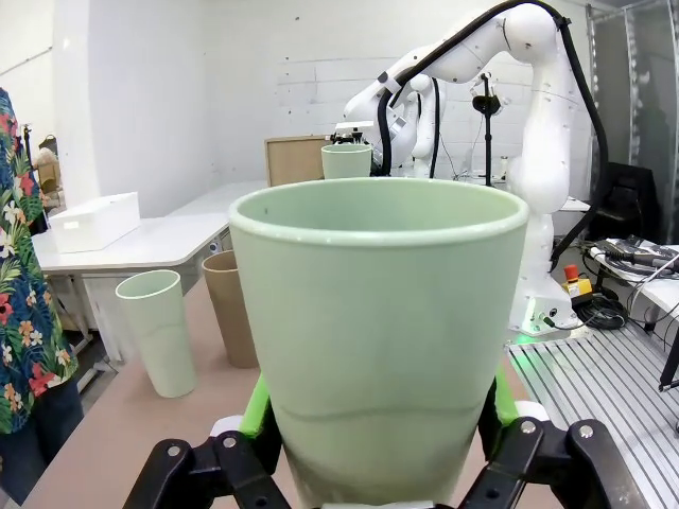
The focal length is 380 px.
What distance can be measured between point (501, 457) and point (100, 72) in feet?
7.219

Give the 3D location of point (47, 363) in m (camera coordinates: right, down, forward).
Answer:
(-0.547, 0.189, 0.548)

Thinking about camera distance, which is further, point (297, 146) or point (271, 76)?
point (271, 76)

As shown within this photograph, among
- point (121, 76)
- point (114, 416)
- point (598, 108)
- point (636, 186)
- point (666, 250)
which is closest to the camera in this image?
point (114, 416)

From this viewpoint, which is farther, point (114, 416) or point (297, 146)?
point (297, 146)

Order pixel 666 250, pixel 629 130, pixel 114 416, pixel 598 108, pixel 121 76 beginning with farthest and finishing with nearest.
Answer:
pixel 598 108
pixel 629 130
pixel 121 76
pixel 666 250
pixel 114 416

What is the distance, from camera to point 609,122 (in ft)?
9.652

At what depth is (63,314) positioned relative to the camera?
2.233 metres

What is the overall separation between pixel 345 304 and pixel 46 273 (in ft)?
4.899

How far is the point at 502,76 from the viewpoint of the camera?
295.6cm

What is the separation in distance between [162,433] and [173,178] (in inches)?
96.70

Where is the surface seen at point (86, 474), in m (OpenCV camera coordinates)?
(-0.294, 0.246, 0.324)

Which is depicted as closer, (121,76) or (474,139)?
(121,76)

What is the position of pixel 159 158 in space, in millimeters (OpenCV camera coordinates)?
(-1204, -683, 2295)

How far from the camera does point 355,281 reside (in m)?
0.067

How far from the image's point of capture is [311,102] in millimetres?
3309

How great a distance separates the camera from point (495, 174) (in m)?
2.859

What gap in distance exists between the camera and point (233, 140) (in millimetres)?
3389

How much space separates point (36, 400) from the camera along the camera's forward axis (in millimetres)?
543

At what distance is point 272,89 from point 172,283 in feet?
10.598

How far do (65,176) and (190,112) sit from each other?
4.567 ft

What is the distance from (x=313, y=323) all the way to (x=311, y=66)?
3.604 m

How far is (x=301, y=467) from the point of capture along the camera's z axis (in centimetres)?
10.2
